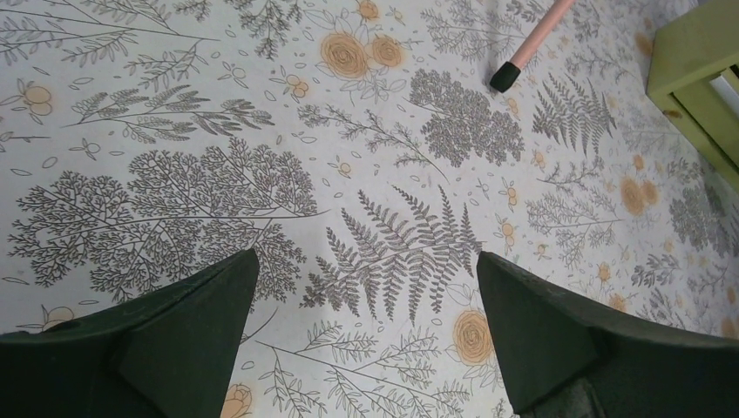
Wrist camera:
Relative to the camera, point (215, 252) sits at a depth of 21.7 cm.
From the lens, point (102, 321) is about 7.7 cm away.
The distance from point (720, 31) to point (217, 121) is 60.4 cm.
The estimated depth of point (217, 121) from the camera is 23.4 cm.
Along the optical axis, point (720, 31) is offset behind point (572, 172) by 7.6 cm.
